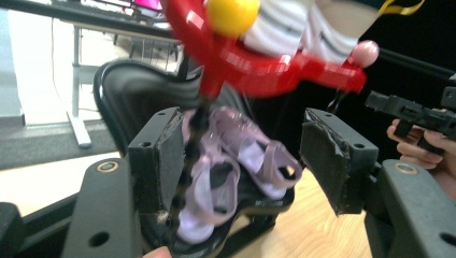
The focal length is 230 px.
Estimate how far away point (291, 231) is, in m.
0.462
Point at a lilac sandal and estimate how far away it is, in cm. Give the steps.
Position in the image: (268, 158)
Endpoints: (219, 108), (289, 187)
Span in pixels = sqrt((289 - 219)^2 + (187 - 108)^2) = 106 px
Actual span: about 16.2 cm
Distance from the camera = focal length * actual span / span in pixels = 230 * 16.2 / 106 = 35.2 cm
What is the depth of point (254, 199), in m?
0.345
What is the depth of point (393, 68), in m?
1.097
